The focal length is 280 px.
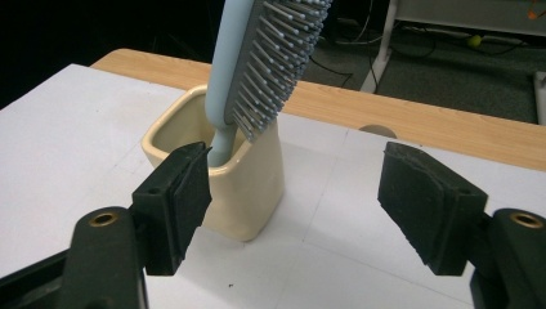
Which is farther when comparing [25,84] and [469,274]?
[25,84]

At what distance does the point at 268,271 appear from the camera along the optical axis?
235 millimetres

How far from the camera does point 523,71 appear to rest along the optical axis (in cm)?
141.1

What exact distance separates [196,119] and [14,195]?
255 mm

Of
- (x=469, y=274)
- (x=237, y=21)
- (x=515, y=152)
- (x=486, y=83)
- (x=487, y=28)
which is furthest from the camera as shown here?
(x=486, y=83)

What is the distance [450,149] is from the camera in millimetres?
321

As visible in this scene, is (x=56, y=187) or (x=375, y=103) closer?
(x=56, y=187)

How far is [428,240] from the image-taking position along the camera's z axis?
0.254 ft

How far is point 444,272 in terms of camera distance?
0.075 metres

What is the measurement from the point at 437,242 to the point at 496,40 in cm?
201.4

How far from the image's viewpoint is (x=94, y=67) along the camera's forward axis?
1.754 ft

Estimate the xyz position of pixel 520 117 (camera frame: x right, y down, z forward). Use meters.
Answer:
(1.086, -0.160, 1.214)

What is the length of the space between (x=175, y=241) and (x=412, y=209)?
0.069m

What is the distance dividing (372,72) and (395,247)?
1.394 meters

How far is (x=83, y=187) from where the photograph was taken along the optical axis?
1.037 ft

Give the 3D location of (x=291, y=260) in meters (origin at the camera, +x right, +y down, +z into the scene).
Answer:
(0.016, 0.091, 0.238)

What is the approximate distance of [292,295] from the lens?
0.220 metres

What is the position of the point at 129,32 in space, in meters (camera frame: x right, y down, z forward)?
(-0.679, -0.577, 1.320)

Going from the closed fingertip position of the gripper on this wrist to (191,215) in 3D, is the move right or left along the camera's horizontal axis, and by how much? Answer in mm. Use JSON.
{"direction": "left", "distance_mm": 33}

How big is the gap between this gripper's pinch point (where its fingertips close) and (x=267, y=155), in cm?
9.6

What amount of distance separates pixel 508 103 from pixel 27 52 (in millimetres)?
1971

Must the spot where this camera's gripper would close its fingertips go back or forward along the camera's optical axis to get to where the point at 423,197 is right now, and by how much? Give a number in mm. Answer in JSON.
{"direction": "back", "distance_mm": 33}

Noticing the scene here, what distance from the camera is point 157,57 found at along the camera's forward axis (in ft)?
1.763

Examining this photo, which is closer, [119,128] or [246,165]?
[246,165]

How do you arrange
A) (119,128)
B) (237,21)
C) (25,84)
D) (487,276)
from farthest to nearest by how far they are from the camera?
(25,84) > (119,128) > (237,21) > (487,276)

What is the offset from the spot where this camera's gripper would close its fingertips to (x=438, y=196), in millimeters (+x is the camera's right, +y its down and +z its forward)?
(34, 4, -40)

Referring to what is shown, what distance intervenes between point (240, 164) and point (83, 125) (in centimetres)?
32.8
